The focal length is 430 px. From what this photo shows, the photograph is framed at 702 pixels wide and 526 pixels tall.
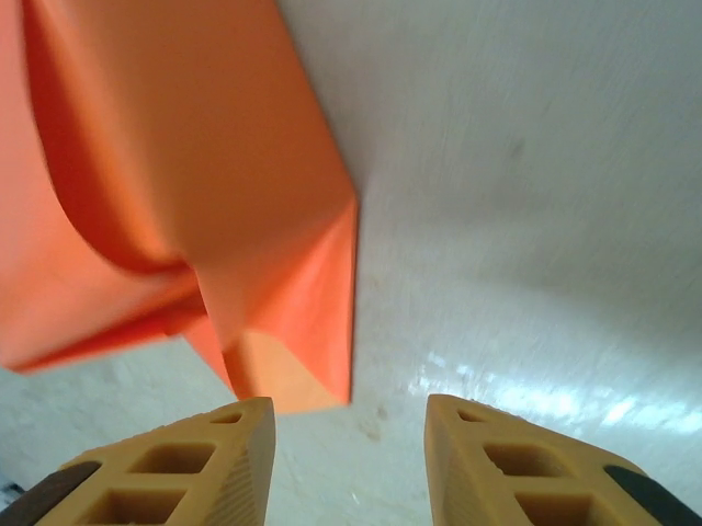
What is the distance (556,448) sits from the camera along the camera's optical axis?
69 millimetres

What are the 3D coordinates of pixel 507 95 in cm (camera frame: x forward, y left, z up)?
(10.8, -4.0, 4.1)

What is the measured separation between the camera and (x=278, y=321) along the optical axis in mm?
169

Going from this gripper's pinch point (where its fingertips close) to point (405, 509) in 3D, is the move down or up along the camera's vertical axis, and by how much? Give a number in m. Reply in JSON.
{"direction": "down", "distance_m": 0.061}

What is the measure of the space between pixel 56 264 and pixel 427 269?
0.321ft

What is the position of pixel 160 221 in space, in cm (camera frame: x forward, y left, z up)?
(9.2, 4.0, 0.8)

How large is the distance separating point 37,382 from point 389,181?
42.1 cm

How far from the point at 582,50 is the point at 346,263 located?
8.8 cm

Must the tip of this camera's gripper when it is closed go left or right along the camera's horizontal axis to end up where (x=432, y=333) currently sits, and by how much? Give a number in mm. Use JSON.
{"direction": "right", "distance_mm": 26}

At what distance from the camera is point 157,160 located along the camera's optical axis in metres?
0.09

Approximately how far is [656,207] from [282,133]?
95mm

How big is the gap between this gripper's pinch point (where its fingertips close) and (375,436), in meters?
0.08

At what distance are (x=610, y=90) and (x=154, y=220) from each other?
0.10 m

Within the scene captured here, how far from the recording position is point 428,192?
127 millimetres

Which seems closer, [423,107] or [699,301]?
[699,301]

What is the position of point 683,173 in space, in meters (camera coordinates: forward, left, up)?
(0.092, -0.072, 0.019)

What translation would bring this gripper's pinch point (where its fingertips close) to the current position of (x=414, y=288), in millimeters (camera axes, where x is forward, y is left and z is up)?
(44, -20, 25)

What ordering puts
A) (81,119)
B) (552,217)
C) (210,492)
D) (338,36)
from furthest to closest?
(338,36) > (552,217) > (81,119) > (210,492)

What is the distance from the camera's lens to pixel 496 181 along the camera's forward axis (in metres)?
0.12

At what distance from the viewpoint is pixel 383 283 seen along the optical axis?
0.14 metres

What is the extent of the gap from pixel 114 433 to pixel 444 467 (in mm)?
318

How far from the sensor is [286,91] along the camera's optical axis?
0.418 feet

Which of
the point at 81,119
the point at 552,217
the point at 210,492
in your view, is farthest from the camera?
the point at 552,217

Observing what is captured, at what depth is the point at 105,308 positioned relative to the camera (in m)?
0.11

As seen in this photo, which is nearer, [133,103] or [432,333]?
[133,103]

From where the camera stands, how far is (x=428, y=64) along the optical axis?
4.63 inches

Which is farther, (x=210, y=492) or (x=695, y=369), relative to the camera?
(x=695, y=369)
